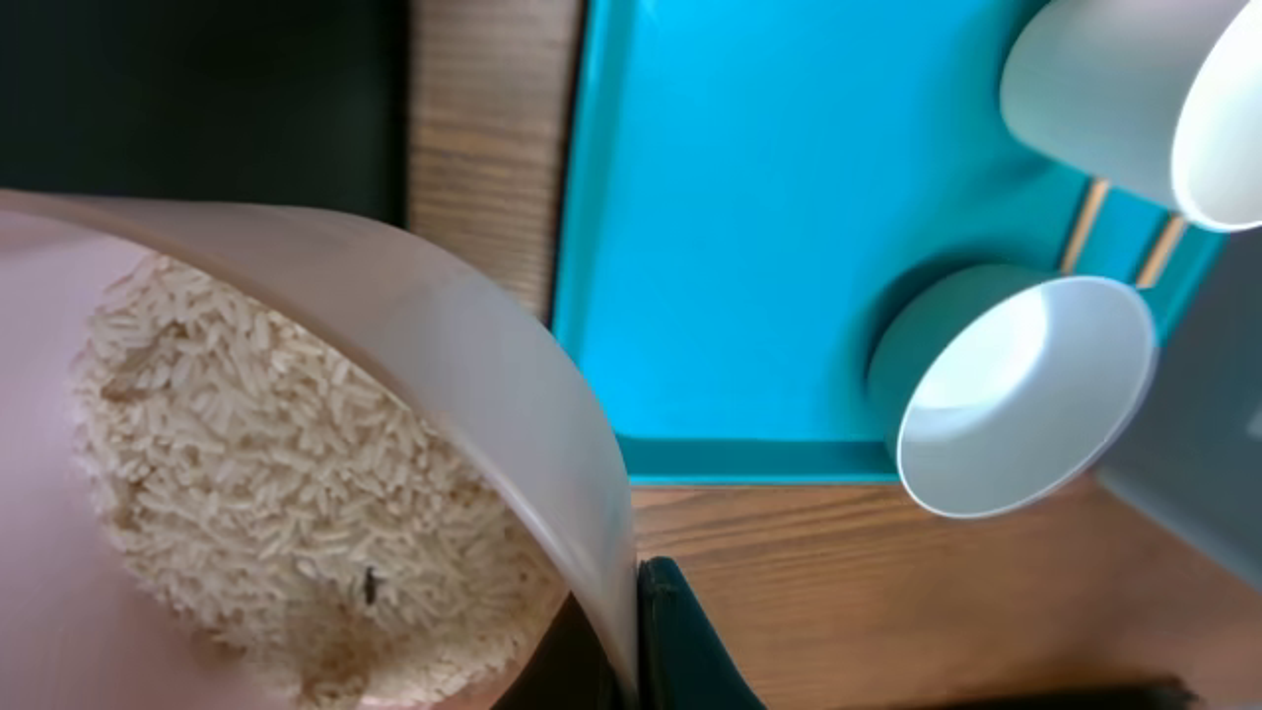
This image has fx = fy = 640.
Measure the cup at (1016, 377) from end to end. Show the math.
Actual size: about 12.0 cm
Endpoints: (886, 430), (1151, 324)
Size in pixels = sqrt((1151 - 886)^2 + (430 - 324)^2) = 285 px
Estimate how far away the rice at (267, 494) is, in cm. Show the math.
Actual size: about 9.0 cm
Endpoints: (85, 349), (496, 676)
Size in pixels = sqrt((496 - 85)^2 + (676 - 349)^2) = 525 px
Distance from the camera = focal length * actual size / size in pixels = 640 * 9.0 / 525 = 11.0 cm
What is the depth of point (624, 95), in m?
0.218
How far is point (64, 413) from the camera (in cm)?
10.5
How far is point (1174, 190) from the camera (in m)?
0.187
